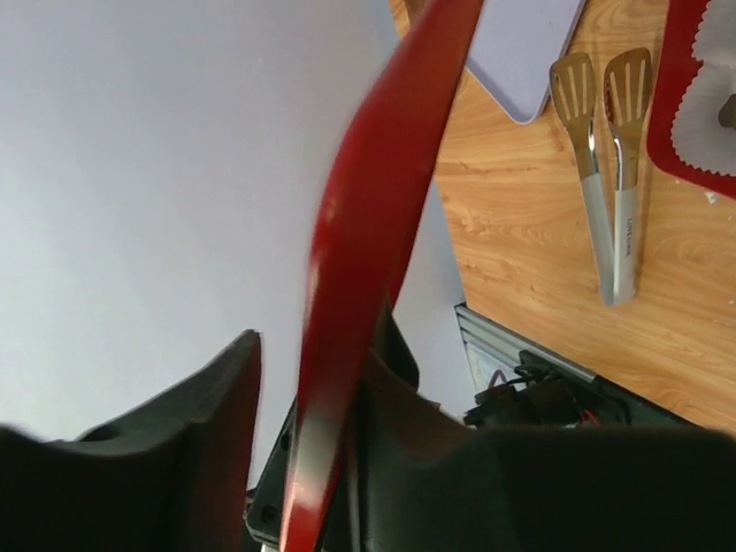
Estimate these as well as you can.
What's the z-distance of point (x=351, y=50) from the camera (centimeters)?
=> 80.1 cm
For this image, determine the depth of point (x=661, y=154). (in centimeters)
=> 36.3 cm
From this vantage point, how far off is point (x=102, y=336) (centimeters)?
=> 77.0 cm
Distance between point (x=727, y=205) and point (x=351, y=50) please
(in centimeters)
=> 59.7 cm
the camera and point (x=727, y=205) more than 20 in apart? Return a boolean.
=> false
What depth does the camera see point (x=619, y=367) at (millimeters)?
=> 572 mm
